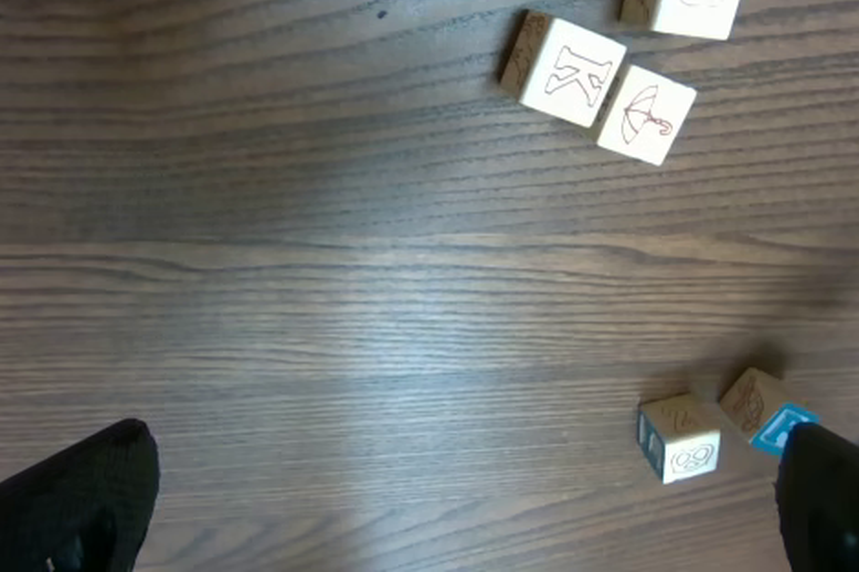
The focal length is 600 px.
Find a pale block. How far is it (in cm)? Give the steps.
Location: (560, 72)
Opposite edges: (544, 111), (579, 26)
Apparent size = √((579 − 544)² + (111 − 26)²) = 92 px
Physical size ≈ 2.9 cm
Depth = focal length × physical size ÷ apparent size = 600 × 2.9 ÷ 92 = 18.9 cm
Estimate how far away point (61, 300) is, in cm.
23.2
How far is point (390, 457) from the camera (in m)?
0.30
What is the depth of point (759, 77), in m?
0.25
